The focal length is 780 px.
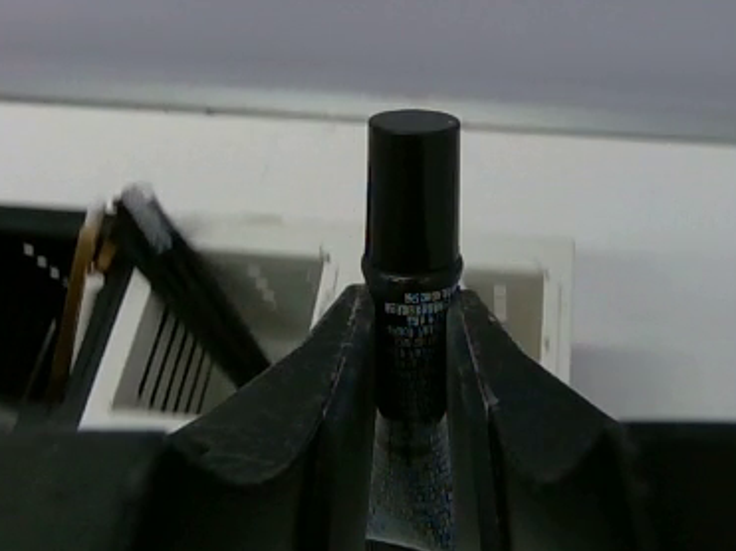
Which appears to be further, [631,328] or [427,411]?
[631,328]

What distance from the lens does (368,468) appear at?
4.72 inches

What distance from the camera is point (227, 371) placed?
1.165ft

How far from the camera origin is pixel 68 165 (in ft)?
1.84

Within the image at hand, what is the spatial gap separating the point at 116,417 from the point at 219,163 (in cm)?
25.9

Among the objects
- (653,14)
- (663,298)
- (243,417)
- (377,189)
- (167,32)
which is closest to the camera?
(243,417)

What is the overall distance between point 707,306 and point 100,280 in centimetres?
32.2

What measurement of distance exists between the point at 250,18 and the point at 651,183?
0.28m

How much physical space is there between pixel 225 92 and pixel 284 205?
0.11m

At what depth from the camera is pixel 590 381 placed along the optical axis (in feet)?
1.40

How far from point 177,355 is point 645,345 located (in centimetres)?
25.0

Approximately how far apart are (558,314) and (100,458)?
0.946 ft

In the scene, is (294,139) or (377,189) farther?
(294,139)

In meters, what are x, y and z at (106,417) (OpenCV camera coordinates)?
(-0.102, 0.055, 0.318)

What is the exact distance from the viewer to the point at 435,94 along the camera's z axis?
515 mm

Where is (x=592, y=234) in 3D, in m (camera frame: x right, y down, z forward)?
(0.137, -0.025, 0.470)

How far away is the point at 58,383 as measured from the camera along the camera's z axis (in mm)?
352

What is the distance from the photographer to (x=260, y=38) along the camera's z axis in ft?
1.64

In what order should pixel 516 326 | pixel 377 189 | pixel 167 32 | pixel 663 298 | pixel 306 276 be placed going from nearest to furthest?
1. pixel 377 189
2. pixel 516 326
3. pixel 306 276
4. pixel 663 298
5. pixel 167 32

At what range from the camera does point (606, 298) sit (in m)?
0.45

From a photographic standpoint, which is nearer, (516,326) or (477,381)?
(477,381)

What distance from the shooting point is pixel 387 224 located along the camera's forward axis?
0.13 metres

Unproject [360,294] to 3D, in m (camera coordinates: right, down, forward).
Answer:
(-0.001, 0.003, 0.138)
